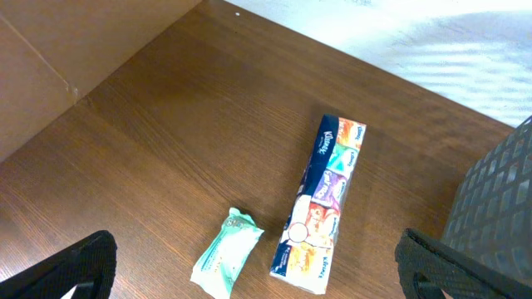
- Looking at a see-through print of this image from the printed side, is the small teal packet near 219,266 to the right or left of the colourful tissue multipack near 305,247?
- left
- In a mirrored copy of the camera image, which side of the colourful tissue multipack near 305,247 would the small teal packet near 219,266 appear on: left or right?
- right
